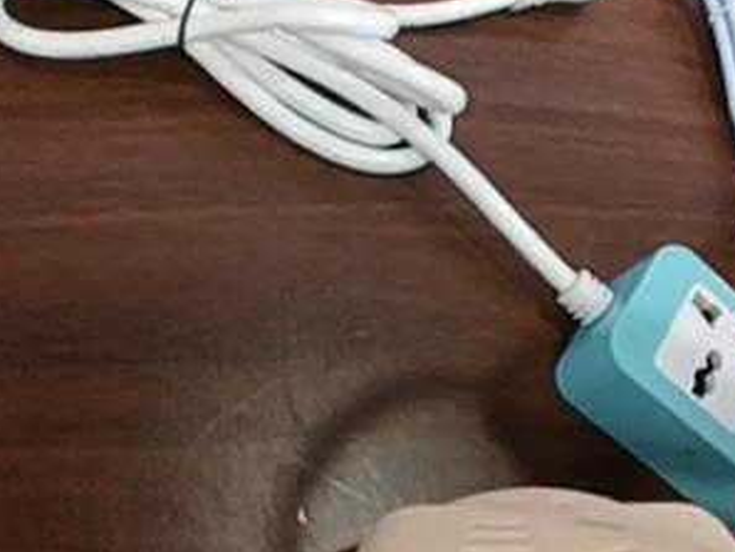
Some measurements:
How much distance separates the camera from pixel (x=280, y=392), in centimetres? 21.2 cm.
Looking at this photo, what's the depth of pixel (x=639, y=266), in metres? 0.235 m.
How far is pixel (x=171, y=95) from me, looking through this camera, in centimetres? 23.8 cm.
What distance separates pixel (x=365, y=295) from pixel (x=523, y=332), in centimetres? 4.8 cm.
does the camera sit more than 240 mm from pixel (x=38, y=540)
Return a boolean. False
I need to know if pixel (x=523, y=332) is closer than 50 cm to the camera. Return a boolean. True
